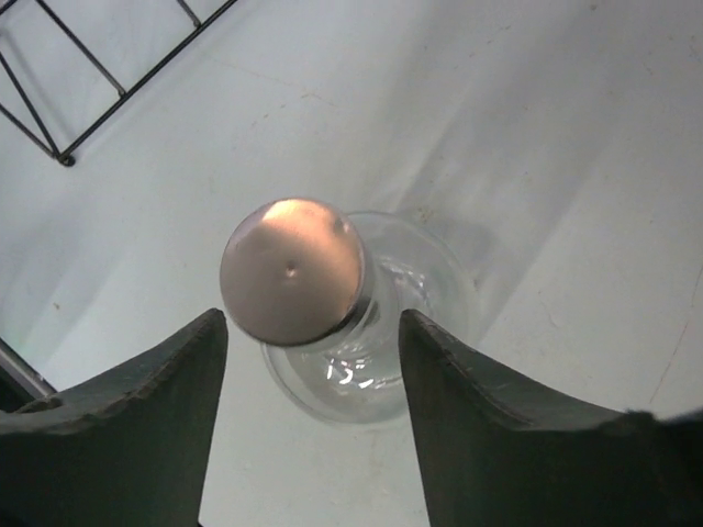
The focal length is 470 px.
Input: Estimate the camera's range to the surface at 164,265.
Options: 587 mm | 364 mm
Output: 364 mm
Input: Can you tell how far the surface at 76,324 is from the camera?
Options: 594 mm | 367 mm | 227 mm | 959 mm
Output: 367 mm
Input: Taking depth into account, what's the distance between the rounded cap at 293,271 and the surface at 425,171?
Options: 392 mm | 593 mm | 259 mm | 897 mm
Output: 259 mm
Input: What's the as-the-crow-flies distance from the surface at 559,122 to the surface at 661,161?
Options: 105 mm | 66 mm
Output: 66 mm
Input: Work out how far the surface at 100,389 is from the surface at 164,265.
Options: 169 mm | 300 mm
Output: 300 mm
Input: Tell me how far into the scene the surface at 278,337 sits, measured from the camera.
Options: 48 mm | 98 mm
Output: 98 mm
